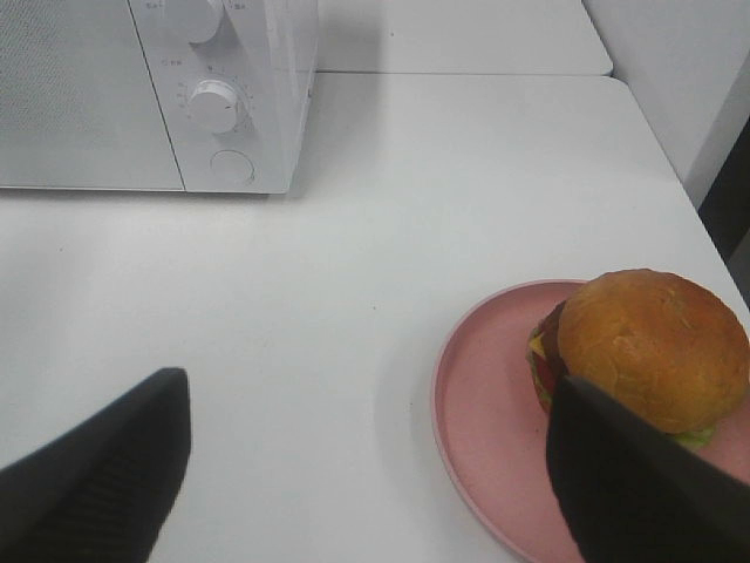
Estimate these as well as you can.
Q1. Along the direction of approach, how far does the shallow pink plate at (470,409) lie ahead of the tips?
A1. 208 millimetres ahead.

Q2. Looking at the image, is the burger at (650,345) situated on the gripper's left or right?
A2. Going by the photo, right.

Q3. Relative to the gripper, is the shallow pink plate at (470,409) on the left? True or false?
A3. false

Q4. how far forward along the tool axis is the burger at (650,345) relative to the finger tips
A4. About 164 millimetres, forward only.

